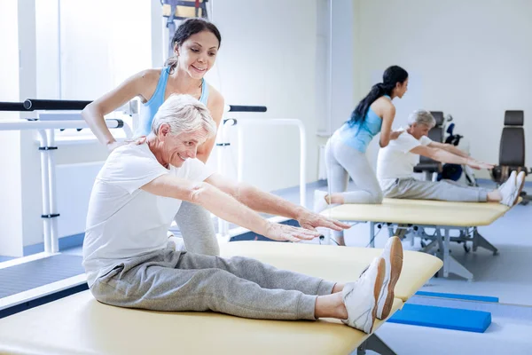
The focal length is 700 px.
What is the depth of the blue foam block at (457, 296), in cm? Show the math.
Edge pixels: (415, 293), (499, 300)
Real span: about 37.7 cm
Span in pixels = sqrt((499 - 415)^2 + (300 - 293)^2) = 84 px
Distance = focal length * real span / span in pixels = 700 * 37.7 / 84 = 314.2 cm
